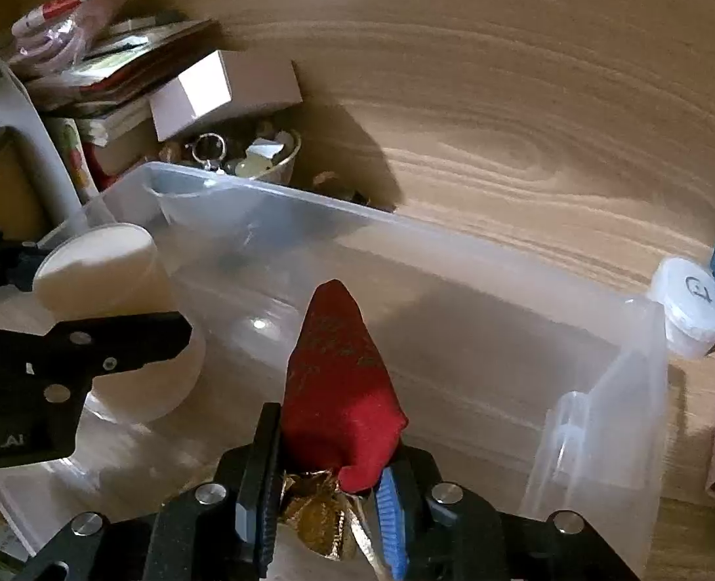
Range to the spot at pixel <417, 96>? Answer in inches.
9.0 inches
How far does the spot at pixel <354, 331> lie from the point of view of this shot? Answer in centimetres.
12.5 centimetres
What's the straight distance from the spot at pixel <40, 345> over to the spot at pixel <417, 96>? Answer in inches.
9.2 inches
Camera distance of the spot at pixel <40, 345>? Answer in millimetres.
86 millimetres
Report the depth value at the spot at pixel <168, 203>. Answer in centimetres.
21.3 centimetres
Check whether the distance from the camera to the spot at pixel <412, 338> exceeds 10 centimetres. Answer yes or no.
yes
